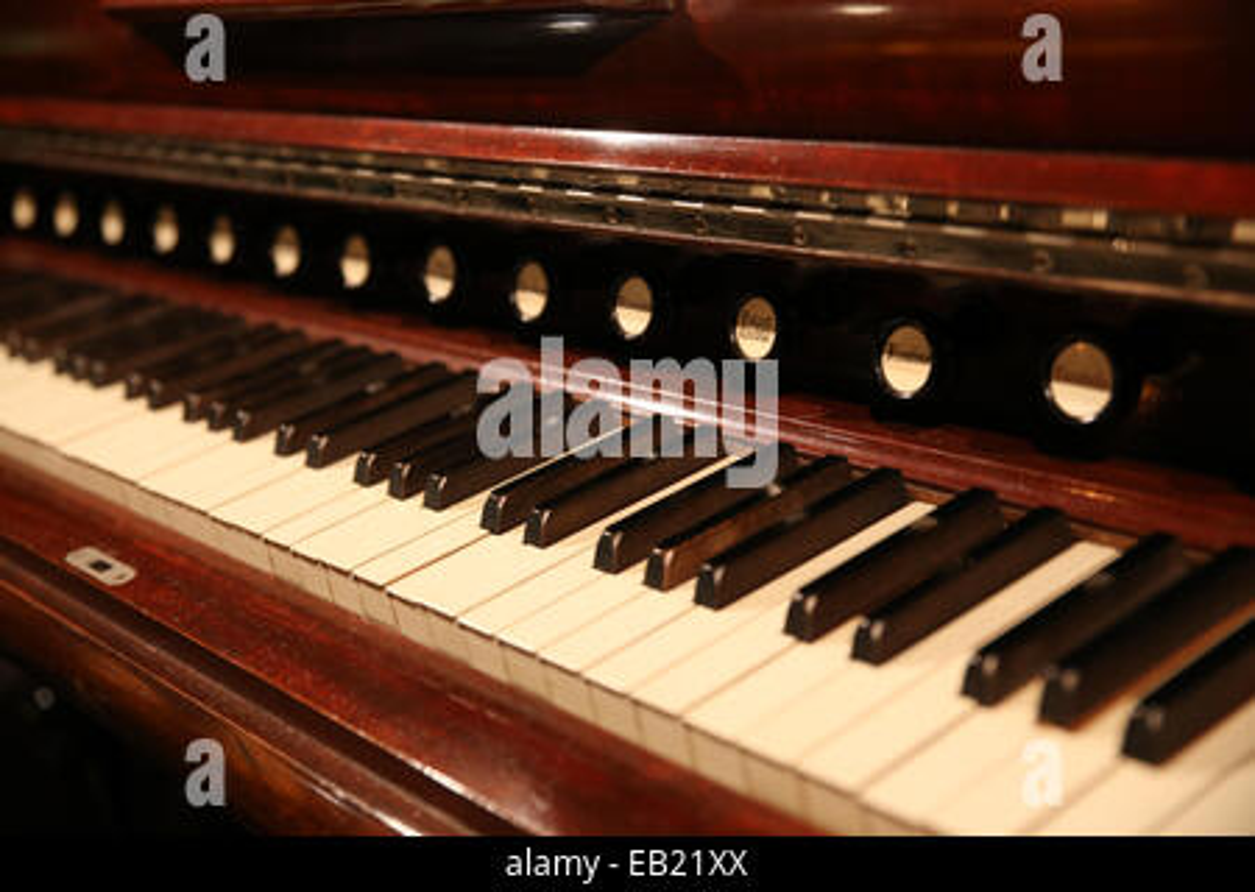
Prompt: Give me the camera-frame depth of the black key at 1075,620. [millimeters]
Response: Around 543 millimeters.

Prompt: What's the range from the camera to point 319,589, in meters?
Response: Around 0.685 meters.

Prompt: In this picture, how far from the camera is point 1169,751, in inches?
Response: Around 19.6 inches.

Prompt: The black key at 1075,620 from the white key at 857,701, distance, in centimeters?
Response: Around 6.0 centimeters.

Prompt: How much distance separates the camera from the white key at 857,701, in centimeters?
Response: Around 54.0 centimeters.

